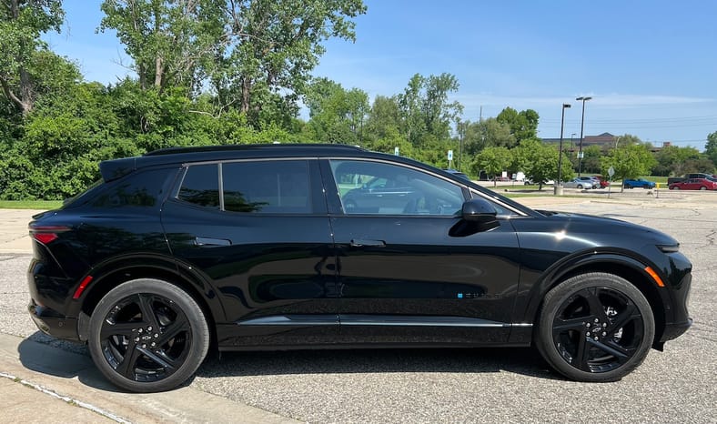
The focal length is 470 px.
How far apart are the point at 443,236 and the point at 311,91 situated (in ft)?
97.2

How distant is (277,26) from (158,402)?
31.3 m

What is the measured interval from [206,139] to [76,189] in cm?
591

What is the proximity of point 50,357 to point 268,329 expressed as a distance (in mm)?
1961

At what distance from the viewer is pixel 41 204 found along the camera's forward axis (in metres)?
15.9

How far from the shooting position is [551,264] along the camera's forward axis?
10.7ft

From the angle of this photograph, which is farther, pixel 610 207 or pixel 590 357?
pixel 610 207

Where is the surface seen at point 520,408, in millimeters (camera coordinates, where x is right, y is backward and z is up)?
(1014, -2955, -1236)

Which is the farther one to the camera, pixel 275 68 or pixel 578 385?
pixel 275 68

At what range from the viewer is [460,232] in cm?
327

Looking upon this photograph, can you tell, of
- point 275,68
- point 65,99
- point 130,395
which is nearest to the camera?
point 130,395

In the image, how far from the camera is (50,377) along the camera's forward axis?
3385 mm

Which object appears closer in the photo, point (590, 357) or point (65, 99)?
point (590, 357)

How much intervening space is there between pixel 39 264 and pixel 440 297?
109 inches

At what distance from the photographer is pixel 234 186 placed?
336 cm

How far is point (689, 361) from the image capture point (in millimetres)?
3699

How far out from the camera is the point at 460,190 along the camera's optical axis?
341 centimetres

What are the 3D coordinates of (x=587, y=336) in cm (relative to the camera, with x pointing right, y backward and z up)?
(164, -337, -89)

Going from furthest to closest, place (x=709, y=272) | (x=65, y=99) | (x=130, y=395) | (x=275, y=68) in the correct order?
(x=275, y=68) > (x=65, y=99) > (x=709, y=272) > (x=130, y=395)

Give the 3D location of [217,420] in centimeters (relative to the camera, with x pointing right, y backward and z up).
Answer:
(-84, -279, -124)

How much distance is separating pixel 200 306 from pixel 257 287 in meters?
0.45

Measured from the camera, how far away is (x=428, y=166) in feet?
11.5

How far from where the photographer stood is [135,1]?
21516 millimetres
